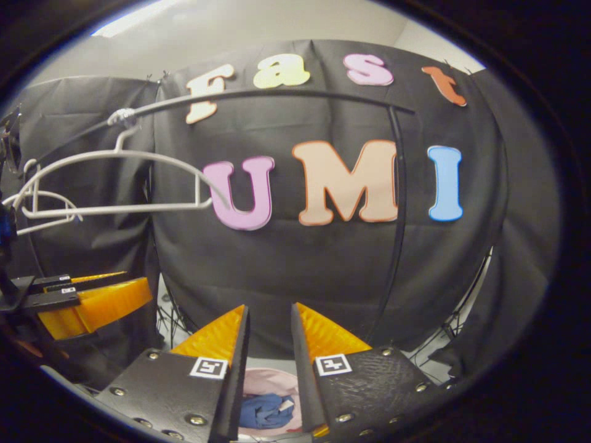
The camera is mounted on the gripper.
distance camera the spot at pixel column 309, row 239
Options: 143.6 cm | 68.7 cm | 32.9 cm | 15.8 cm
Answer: 68.7 cm
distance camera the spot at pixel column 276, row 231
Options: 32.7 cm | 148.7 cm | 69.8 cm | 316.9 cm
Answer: 69.8 cm
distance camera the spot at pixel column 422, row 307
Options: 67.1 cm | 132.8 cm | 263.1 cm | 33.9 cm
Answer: 67.1 cm
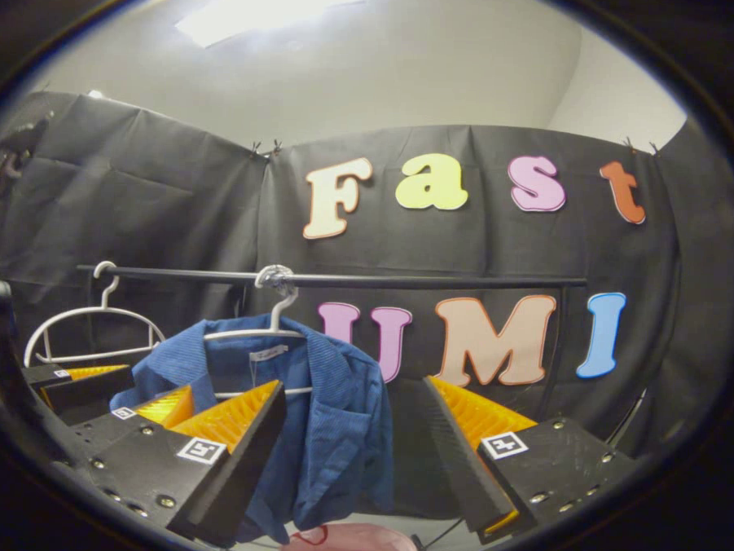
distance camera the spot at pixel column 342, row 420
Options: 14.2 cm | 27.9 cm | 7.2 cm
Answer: 27.9 cm
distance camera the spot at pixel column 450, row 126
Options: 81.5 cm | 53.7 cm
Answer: 81.5 cm
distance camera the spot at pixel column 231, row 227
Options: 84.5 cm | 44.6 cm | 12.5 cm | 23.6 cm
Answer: 84.5 cm
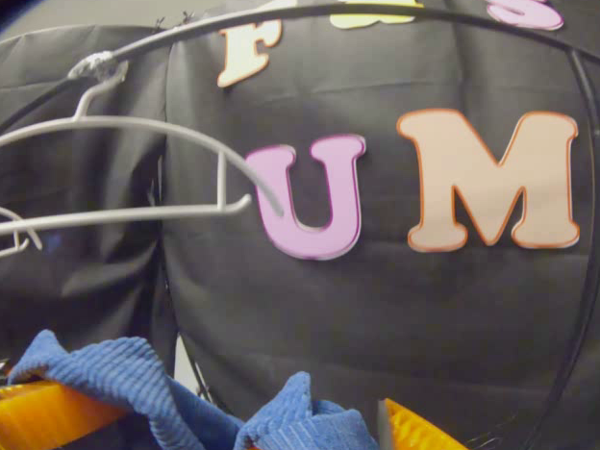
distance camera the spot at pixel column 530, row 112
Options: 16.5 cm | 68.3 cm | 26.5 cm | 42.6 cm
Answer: 42.6 cm
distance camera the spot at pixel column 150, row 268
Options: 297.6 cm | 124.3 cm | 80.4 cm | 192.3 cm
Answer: 80.4 cm
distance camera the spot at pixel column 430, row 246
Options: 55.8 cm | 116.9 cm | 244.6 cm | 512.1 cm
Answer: 55.8 cm
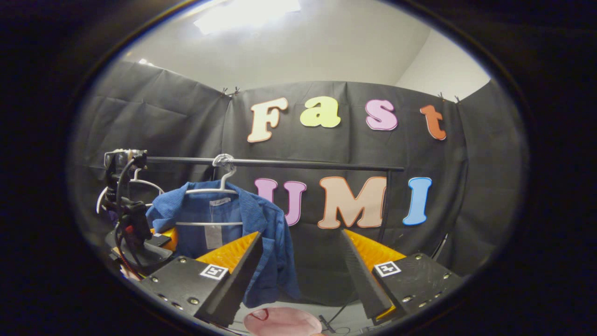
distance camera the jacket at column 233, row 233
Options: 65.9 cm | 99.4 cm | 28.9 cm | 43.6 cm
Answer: 28.9 cm
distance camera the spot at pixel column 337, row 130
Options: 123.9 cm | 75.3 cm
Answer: 75.3 cm
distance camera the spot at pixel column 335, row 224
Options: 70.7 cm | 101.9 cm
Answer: 70.7 cm
